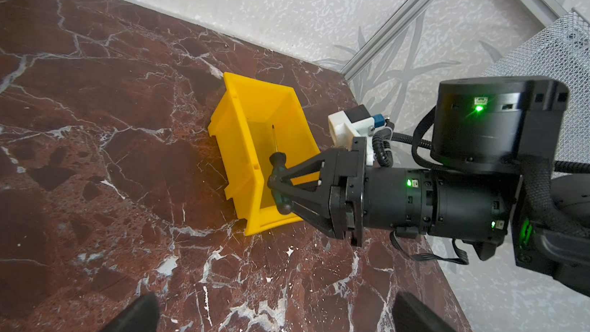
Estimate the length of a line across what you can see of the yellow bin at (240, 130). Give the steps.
Physical size: about 12.9 cm
Edge pixels: (222, 158), (311, 134)
Size in pixels = sqrt((311 - 222)^2 + (158 - 134)^2) = 92 px
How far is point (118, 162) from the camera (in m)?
0.258
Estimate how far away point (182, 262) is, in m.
0.252
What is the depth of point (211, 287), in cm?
25.7
